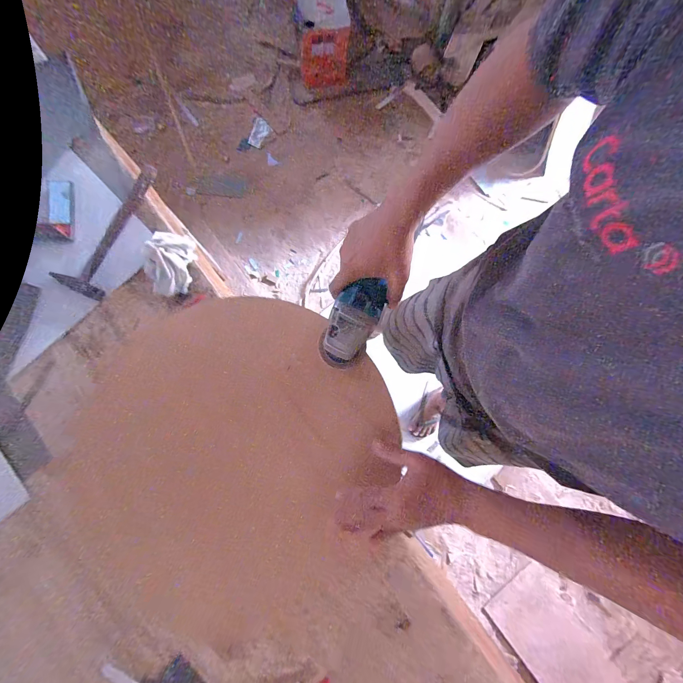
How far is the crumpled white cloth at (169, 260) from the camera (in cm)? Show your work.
Edge pixels: (169, 232), (169, 297)
Actual size across the view ~ 11.7 cm
Apparent size = 297 - 232 = 65 px
Focal length ~ 310 px
Depth = focal length * actual size / apparent size = 310 * 11.7 / 65 = 55.8 cm
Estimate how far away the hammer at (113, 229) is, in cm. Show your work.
Edge pixels: (156, 171), (57, 282)
Actual size across the view ~ 28.7 cm
Apparent size = sqrt((156 - 57)**2 + (282 - 171)**2) = 149 px
Depth = focal length * actual size / apparent size = 310 * 28.7 / 149 = 59.7 cm
